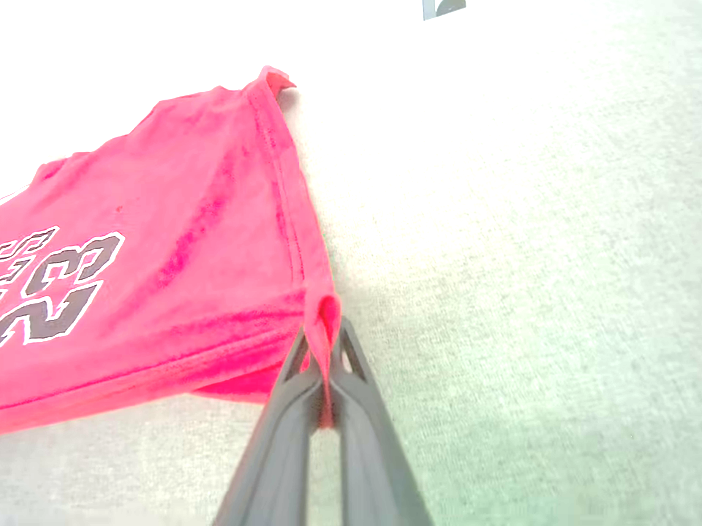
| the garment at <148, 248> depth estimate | 8.5 in |
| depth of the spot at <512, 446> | 5.8 in |
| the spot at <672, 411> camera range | 5.5 in |
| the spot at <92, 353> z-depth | 6.8 in |
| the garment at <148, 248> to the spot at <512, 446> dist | 8.6 in |
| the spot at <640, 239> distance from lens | 6.9 in |
